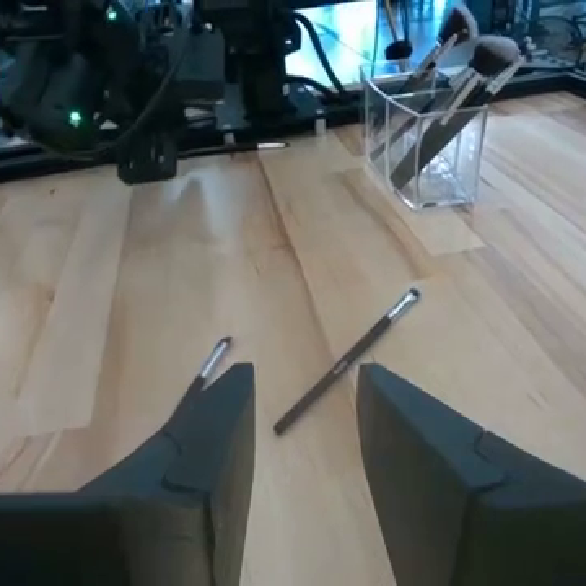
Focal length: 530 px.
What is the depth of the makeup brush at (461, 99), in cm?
39.8
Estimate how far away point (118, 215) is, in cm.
49.8
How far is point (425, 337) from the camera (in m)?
0.309
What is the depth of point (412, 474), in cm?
7.8
